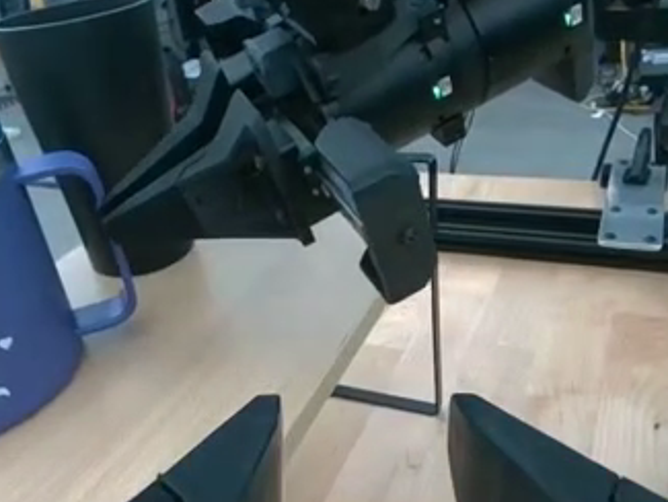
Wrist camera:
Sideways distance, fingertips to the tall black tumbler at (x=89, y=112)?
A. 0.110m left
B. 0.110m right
A

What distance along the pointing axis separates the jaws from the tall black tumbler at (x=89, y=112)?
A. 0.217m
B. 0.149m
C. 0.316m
A

